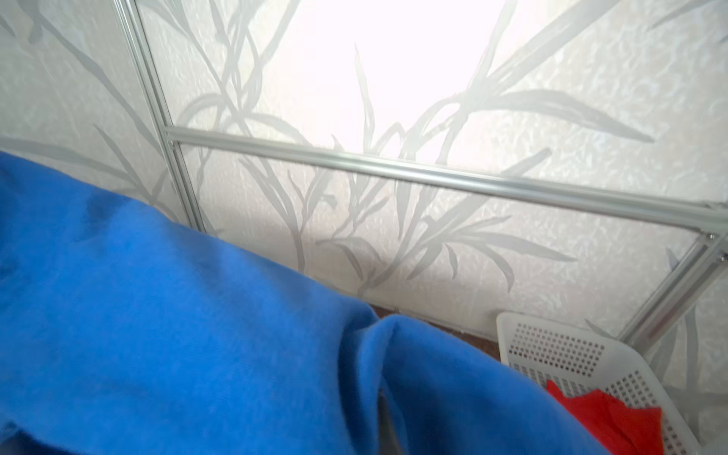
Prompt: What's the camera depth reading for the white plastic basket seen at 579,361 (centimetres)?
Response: 56.0 cm

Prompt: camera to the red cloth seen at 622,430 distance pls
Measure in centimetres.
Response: 46.1 cm

